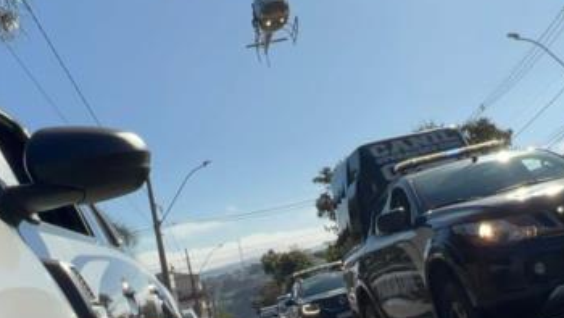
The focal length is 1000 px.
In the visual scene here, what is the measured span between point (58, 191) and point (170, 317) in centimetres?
204

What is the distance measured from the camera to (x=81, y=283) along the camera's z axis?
2.73 m

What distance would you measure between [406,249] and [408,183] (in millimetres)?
633

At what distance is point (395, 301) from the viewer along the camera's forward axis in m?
8.22

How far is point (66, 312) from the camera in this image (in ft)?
7.79

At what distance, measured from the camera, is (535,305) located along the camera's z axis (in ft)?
19.8

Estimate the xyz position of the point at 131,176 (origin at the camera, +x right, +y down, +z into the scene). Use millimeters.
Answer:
(-383, 47, 2654)

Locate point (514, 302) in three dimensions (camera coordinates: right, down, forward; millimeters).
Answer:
(1423, 878, 6009)

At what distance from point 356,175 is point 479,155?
6.85 metres

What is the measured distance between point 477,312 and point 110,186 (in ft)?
13.5

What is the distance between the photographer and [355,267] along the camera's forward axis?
9687 mm

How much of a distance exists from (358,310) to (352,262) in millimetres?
498

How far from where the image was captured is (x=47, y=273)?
2.44 metres

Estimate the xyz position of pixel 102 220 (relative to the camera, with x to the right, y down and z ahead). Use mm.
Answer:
(-860, 300, 4991)

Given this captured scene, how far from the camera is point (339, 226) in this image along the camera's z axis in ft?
62.4

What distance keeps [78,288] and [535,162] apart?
5535 millimetres

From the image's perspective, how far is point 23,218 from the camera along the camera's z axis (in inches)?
103

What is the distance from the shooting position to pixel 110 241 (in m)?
4.64
